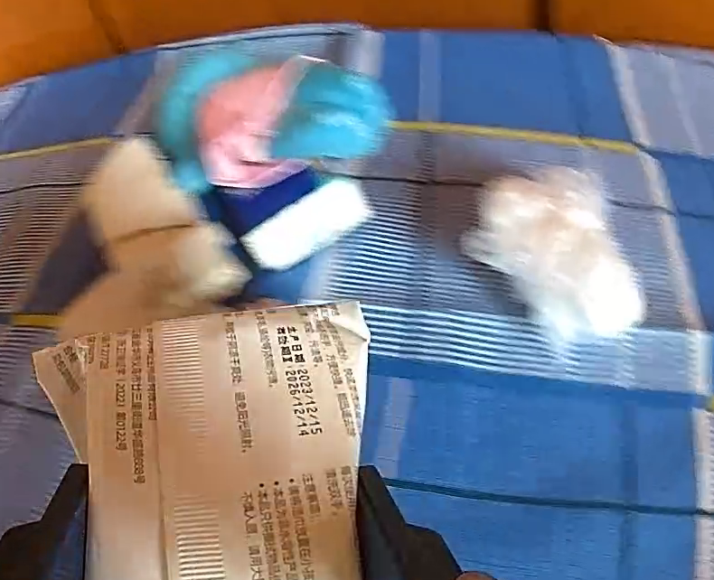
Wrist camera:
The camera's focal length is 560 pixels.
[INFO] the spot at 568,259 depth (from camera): 0.20 meters
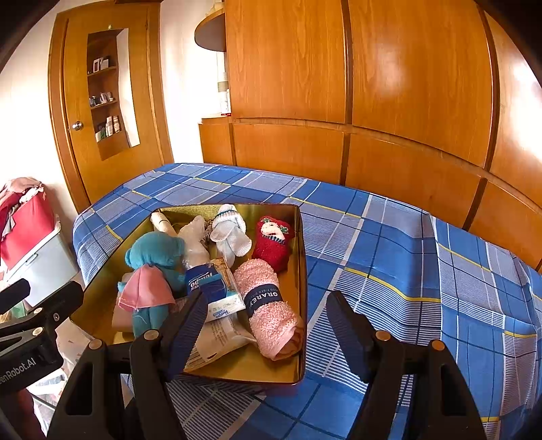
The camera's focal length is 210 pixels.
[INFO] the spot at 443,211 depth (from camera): 0.38 meters
